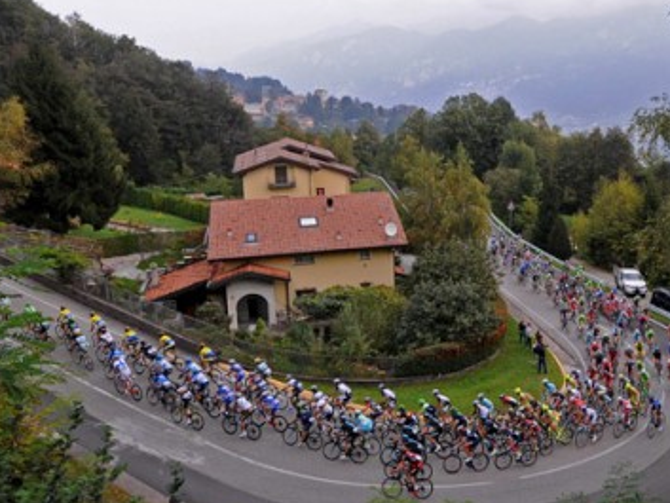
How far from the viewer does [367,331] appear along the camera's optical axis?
29.1 metres

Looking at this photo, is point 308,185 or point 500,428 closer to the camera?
point 500,428

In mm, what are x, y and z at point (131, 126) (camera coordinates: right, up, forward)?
(-19246, 11948, 74881)

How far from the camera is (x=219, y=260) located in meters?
33.4

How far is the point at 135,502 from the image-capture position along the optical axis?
7559 mm

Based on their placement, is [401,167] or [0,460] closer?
[0,460]

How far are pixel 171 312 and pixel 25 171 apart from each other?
47.3 feet

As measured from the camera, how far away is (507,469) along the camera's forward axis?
64.5ft

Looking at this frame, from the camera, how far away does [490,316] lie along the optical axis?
28.8m

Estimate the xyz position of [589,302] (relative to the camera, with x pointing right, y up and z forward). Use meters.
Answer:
(11.84, -2.39, 34.92)

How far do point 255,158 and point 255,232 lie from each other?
14.0 m

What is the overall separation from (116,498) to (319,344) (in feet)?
49.7

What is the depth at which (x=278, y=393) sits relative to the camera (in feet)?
75.7

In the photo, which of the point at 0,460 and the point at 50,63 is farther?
the point at 50,63

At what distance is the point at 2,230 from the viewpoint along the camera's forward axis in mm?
34226

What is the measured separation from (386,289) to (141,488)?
17.2 metres

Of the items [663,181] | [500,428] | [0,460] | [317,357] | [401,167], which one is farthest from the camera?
[401,167]

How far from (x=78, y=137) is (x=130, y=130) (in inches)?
1375

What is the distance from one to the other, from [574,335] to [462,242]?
7681 millimetres

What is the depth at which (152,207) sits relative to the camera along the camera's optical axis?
206ft

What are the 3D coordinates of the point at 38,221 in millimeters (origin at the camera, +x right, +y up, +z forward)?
(-15180, 1570, 40887)

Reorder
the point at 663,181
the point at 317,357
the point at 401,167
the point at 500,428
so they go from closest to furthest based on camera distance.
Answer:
1. the point at 500,428
2. the point at 317,357
3. the point at 663,181
4. the point at 401,167

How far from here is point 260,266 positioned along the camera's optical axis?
33.4 metres
